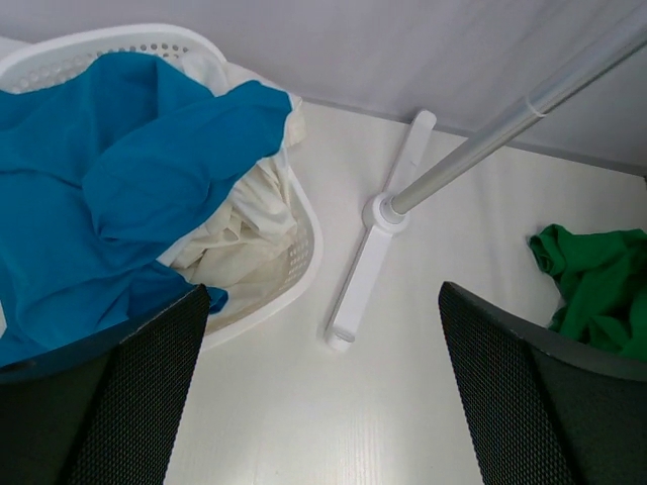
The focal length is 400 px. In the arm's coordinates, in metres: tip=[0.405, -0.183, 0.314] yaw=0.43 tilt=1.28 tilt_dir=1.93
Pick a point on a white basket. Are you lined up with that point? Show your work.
White basket: pixel (43, 65)
Spot straight below the gripper: (259, 368)
Error right in the picture: about -0.241 m
Error up in the picture: about 0.283 m
Picture right, in the arm's axes = (cos(yaw), sin(yaw)) = (cos(0.43), sin(0.43)) = (0.909, 0.417)
Picture up, in the arm's axes = (-sin(yaw), cos(yaw)) = (-0.417, 0.909)
Move = error right * picture right + error up * picture up = -0.241 * (0.909, 0.417) + 0.283 * (-0.417, 0.909) = (-0.337, 0.157) m
Target = tip + move = (0.405, -0.183) + (-0.337, 0.157) = (0.068, -0.026) m
Length of the move = sqrt((-0.337)^2 + 0.157^2) = 0.372 m
Lined up (within 0.02 m)? 0.372 >= 0.02, so no
